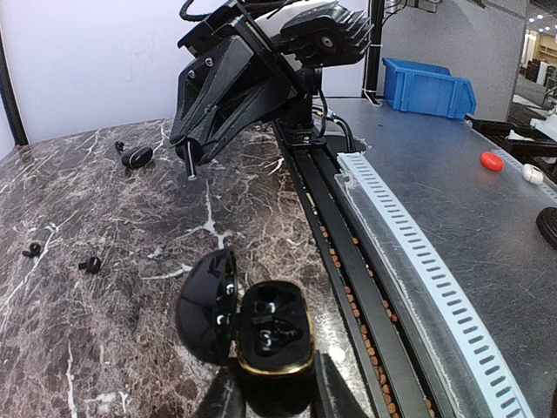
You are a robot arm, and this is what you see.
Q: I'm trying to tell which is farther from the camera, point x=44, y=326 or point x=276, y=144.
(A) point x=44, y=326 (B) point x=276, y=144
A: (B) point x=276, y=144
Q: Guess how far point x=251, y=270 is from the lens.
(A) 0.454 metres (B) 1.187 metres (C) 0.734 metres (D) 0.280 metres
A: (D) 0.280 metres
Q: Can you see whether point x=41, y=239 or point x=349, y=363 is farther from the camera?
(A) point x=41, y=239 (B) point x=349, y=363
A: (A) point x=41, y=239
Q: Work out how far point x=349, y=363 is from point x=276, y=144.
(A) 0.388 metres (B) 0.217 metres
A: (A) 0.388 metres
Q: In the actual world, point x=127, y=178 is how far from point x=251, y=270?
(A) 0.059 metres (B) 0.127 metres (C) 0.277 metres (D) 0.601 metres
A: (C) 0.277 metres
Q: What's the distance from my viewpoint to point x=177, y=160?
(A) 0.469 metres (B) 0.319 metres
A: (A) 0.469 metres
